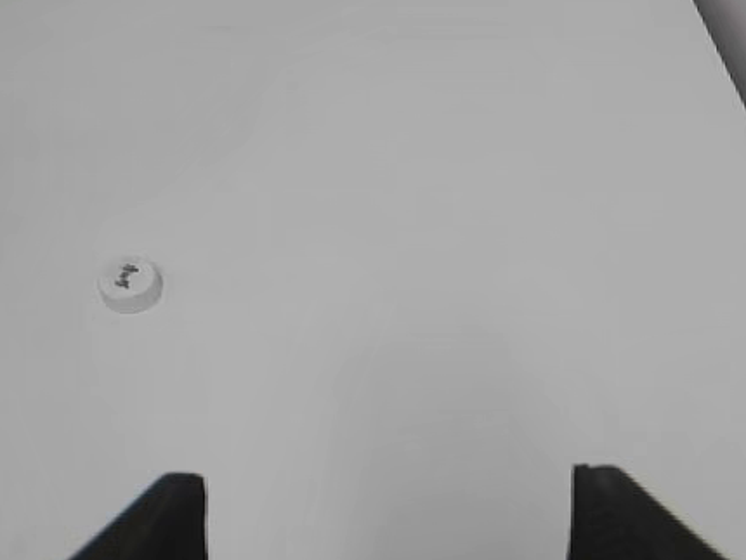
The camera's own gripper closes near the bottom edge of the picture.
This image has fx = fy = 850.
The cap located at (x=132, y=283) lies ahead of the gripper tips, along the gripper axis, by 324 mm.
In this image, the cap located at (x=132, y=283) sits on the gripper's left.
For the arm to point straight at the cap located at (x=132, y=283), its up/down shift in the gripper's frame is 77 mm down.
